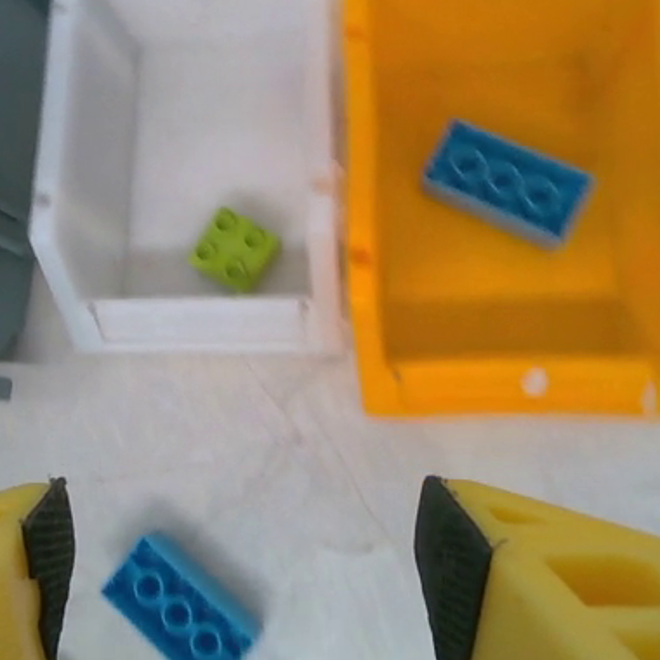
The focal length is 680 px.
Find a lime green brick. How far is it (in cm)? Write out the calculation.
Location: (233, 252)
Opposite edges: (204, 231), (265, 271)
Apparent size = √((265 - 204)² + (271 - 231)²) = 73 px
Physical size ≈ 3.4 cm
Depth = focal length · physical size / apparent size = 680 · 3.4 / 73 = 31.7 cm
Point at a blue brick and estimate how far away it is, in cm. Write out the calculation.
Location: (164, 594)
Opposite edges: (152, 642), (211, 578)
Apparent size = √((211 - 152)² + (642 - 578)²) = 87 px
Physical size ≈ 3.5 cm
Depth = focal length · physical size / apparent size = 680 · 3.5 / 87 = 27.4 cm
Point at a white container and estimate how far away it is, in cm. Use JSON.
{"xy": [188, 108], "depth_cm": 35.6}
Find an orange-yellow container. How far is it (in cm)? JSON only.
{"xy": [549, 40], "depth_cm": 29.5}
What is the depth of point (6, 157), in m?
0.316
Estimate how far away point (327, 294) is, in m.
0.266
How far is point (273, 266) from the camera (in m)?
0.327
